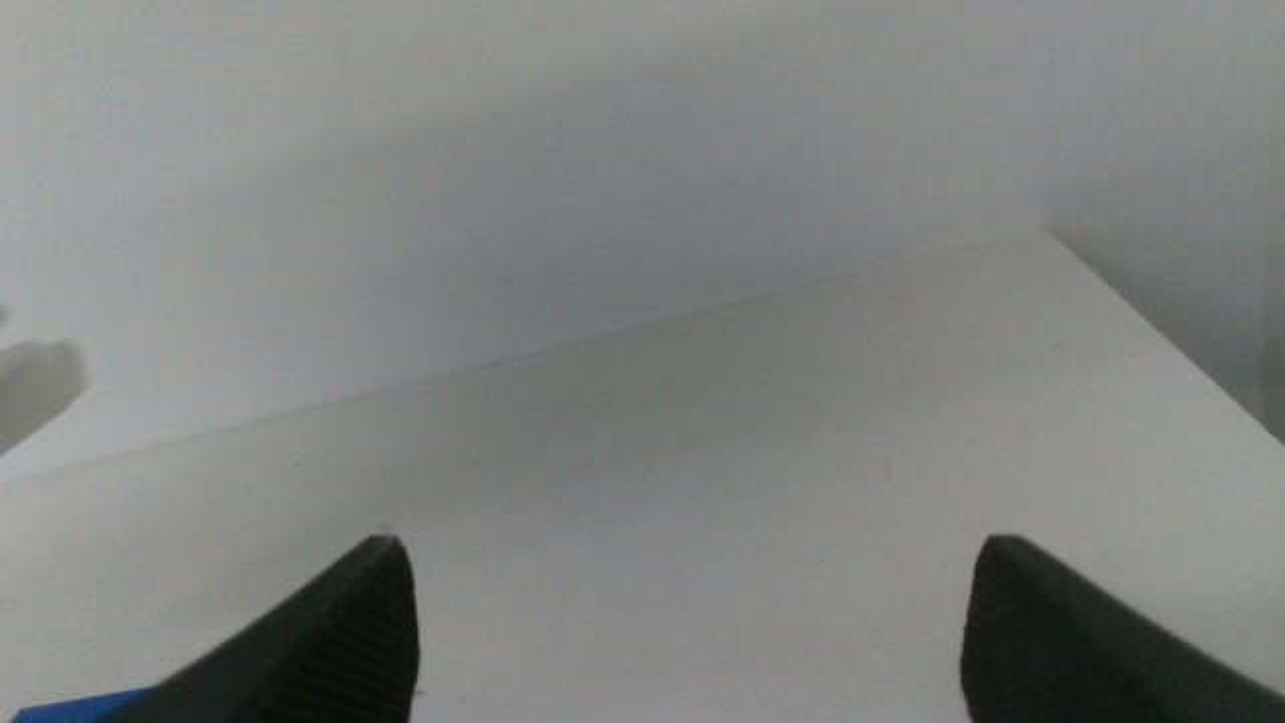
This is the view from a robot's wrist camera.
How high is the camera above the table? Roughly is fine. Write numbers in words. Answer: Ten inches
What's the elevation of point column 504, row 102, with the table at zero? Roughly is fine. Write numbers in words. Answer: Seven inches
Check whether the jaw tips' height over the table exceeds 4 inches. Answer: Yes
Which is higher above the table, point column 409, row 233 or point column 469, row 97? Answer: Point column 469, row 97
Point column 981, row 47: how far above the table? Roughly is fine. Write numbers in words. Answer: Five inches
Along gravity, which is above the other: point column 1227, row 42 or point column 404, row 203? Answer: Point column 404, row 203
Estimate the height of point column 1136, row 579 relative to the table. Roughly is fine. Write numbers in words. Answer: Zero inches
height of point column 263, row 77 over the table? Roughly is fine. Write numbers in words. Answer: Nine inches
